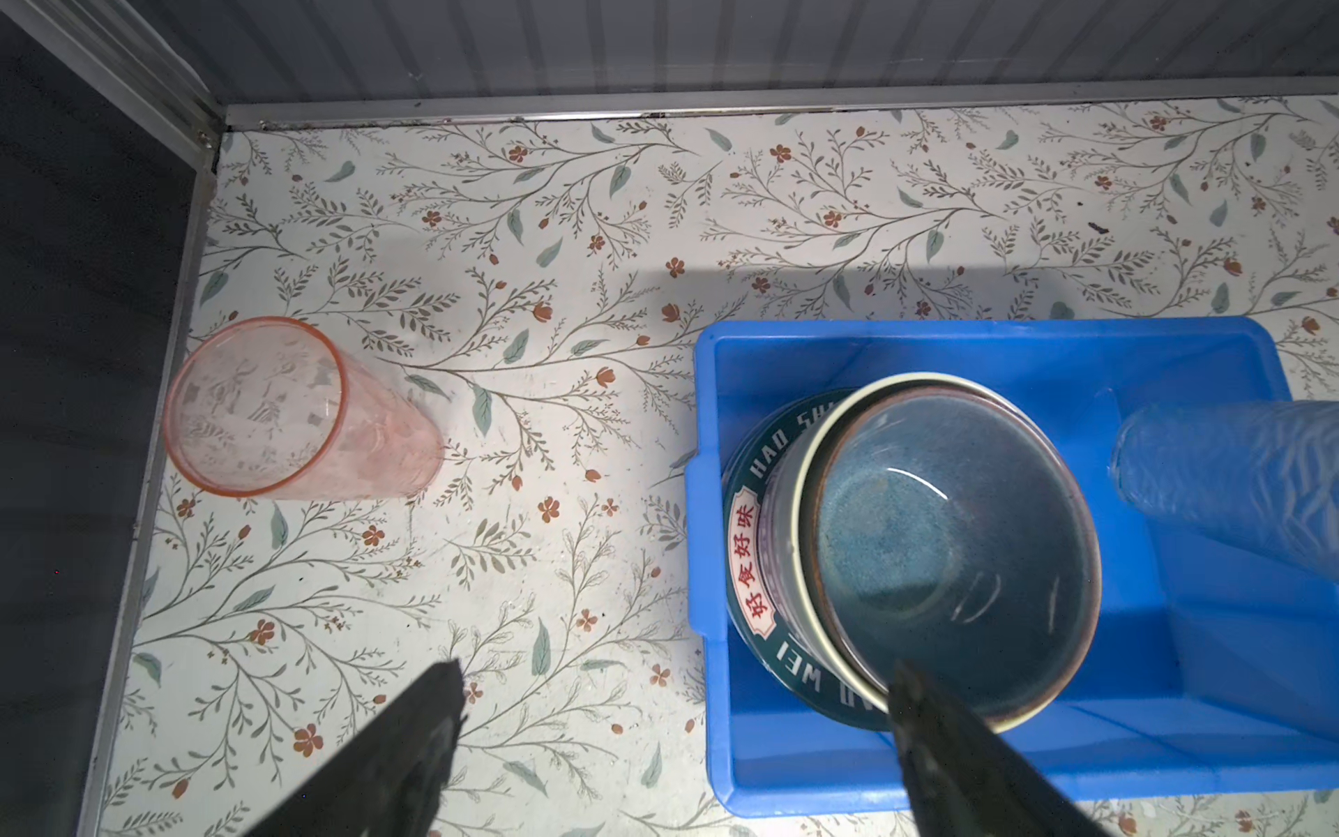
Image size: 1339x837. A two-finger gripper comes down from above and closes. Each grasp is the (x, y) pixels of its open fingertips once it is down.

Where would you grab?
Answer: [[333, 332], [335, 504]]

